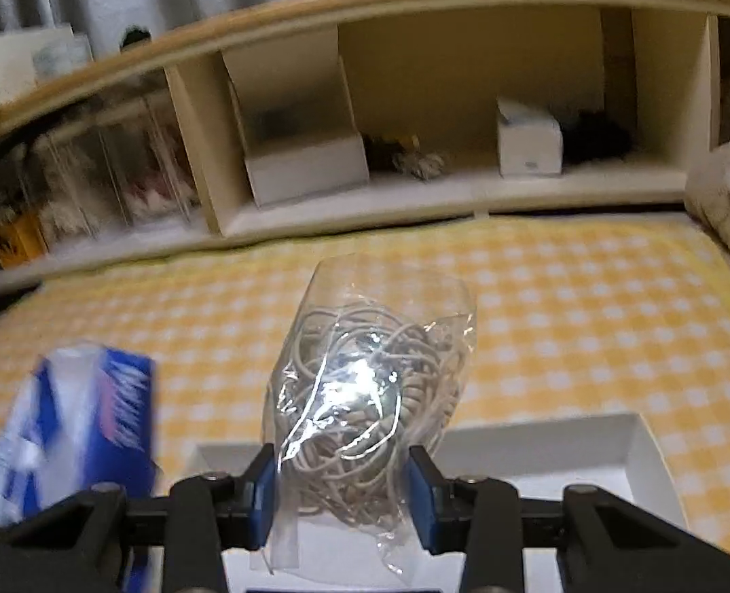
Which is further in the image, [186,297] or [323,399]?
[186,297]

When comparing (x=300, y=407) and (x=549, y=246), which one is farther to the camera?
(x=549, y=246)

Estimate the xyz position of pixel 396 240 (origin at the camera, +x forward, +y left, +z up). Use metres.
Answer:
(0.610, -0.038, 0.068)

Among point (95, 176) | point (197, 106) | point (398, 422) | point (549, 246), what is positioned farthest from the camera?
point (95, 176)

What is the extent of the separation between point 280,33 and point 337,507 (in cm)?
55.7

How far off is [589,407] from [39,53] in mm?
791

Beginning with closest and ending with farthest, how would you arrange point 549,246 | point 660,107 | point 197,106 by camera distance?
1. point 549,246
2. point 197,106
3. point 660,107

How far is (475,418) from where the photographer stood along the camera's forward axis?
378 mm

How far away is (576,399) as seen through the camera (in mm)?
373

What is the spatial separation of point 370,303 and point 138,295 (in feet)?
1.789

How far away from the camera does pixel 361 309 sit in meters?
0.159

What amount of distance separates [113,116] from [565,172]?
66.1 centimetres

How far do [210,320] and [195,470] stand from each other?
24.2 cm

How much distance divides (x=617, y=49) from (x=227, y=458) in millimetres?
843

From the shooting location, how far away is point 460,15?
709mm

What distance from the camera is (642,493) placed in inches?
10.93

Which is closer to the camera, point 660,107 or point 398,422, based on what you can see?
point 398,422

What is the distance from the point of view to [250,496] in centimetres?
9.3

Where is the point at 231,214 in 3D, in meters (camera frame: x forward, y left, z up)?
(0.707, 0.191, 0.120)

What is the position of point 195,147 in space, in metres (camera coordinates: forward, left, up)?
(0.614, 0.218, 0.197)

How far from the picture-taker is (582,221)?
0.585m

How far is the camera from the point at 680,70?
57.2cm

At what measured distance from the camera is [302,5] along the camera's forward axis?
505mm
